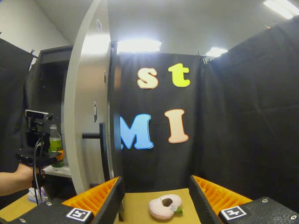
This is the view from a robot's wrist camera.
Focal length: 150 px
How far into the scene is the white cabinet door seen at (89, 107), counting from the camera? around 0.248 m
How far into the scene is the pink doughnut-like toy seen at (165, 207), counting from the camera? around 0.505 m
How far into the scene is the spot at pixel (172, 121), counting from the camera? around 1.068 m
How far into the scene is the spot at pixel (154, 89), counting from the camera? around 1.161 m
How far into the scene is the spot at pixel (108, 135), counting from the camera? around 0.485 m
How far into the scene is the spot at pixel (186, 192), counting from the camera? around 0.744 m
